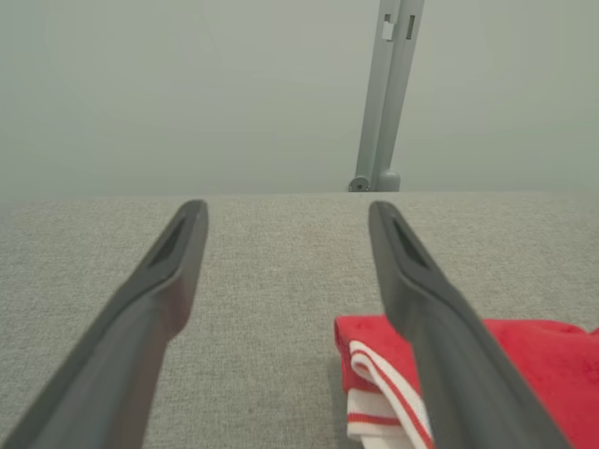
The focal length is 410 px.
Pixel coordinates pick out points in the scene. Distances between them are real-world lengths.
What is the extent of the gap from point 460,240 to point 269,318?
17.3 centimetres

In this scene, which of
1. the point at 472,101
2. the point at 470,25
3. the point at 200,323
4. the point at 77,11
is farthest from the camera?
the point at 472,101

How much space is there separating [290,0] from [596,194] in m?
0.442

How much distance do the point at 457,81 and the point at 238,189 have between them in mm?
401

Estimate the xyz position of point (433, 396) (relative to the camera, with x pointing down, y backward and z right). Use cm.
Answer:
(2.9, -7.3, 2.3)

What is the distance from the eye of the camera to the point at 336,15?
56.4cm

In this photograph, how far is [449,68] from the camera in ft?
2.110

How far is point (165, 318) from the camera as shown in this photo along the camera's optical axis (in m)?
0.077

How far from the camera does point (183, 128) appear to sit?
62.1cm

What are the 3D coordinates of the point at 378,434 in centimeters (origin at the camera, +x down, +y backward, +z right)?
(8.1, -16.4, 3.1)

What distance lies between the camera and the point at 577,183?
801 mm

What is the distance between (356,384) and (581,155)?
804mm

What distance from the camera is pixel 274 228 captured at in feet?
1.070

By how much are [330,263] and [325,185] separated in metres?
0.436

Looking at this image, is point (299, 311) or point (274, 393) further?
point (299, 311)

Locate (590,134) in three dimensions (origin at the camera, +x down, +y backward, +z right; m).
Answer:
(-0.165, -0.746, 0.530)

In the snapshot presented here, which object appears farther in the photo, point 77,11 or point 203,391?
point 77,11

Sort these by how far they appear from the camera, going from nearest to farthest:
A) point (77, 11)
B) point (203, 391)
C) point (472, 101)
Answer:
point (203, 391)
point (77, 11)
point (472, 101)

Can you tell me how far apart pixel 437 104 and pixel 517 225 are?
376 mm

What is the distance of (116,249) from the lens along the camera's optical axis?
0.952 feet

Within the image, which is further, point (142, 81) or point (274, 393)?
point (142, 81)

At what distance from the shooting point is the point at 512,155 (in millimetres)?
750

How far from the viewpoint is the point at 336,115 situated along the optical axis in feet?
2.127
